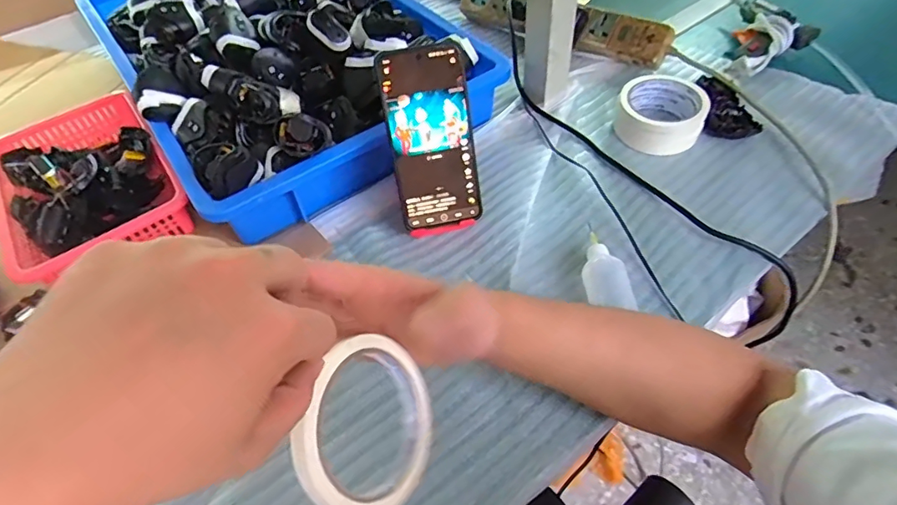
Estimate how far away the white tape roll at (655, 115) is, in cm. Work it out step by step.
Edge pixels: (615, 115), (707, 115)
Physical span across the view ~ 10.6 cm
Span in pixels = 707 - 615 = 92 px
Focal length ~ 500 px
Depth = focal length * physical span / span in pixels = 500 * 10.6 / 92 = 57.6 cm
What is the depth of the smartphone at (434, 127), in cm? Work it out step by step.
Edge pixels: (416, 46), (450, 231)
Physical span across the view ~ 17.2 cm
Span in pixels = sqrt((450 - 416)**2 + (231 - 46)**2) = 188 px
Depth = focal length * physical span / span in pixels = 500 * 17.2 / 188 = 45.7 cm
